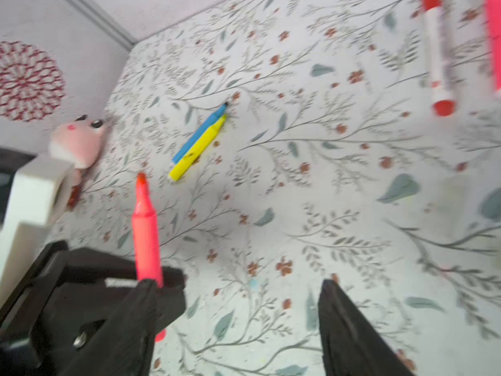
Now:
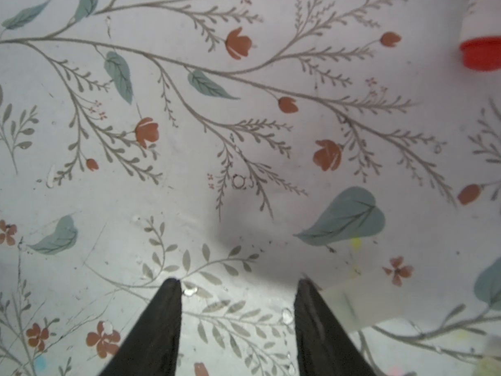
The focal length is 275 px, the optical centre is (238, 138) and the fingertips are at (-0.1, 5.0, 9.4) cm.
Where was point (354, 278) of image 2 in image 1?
[410, 216]
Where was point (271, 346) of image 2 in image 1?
[371, 259]
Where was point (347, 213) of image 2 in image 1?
[400, 186]
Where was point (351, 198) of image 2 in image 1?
[401, 179]
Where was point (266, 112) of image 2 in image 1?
[355, 150]
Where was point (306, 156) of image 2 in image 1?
[376, 164]
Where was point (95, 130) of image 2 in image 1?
[283, 170]
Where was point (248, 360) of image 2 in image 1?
[359, 269]
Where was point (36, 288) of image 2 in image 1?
[254, 243]
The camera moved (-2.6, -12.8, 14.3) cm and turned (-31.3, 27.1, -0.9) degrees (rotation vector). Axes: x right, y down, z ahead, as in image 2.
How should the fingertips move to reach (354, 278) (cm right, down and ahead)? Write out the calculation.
Same point in image 1: (410, 216)
Lens distortion: small
With the camera's turn undone = (410, 216) rotated by (31.3, -27.1, 0.9) degrees = (259, 60)
Parallax in y = 60 − 278 = -218 px
Pixels from centre = 60 − 138 = -78 px
Depth = (focal length × move down − pixels from centre × move ahead) / parallax = (275 × (-12.8) − (-78) × 14.3) / (-218) = (-3520 − (-1115.4)) / (-218) = -2404.6 / (-218) = 11.0 cm
Right of the camera ≈ 4.6 cm
Down from the camera ≈ 5.3 cm
From the fingertips = (right, down, depth) − fingertips = (4.6, 5.3, 11.0) − (-0.1, 5.0, 9.4) = (4.7, 0.3, 1.6) cm
Between the fingers? maybe
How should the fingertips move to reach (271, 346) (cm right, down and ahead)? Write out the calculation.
Same point in image 1: (371, 259)
Lens distortion: small
With the camera's turn undone = (371, 259) rotated by (31.3, -27.1, 0.9) degrees = (225, 96)
Parallax in y = 96 − 346 = -250 px
Pixels from centre = 96 − 138 = -42 px
Depth = (focal length × move down − pixels from centre × move ahead) / parallax = (275 × (-12.8) − (-42) × 14.3) / (-250) = (-3520 − (-600.6)) / (-250) = -2919.4 / (-250) = 11.7 cm
Right of the camera ≈ 1.4 cm
Down from the camera ≈ 8.3 cm
From the fingertips = (right, down, depth) − fingertips = (1.4, 8.3, 11.7) − (-0.1, 5.0, 9.4) = (1.5, 3.3, 2.3) cm
Between the fingers? no
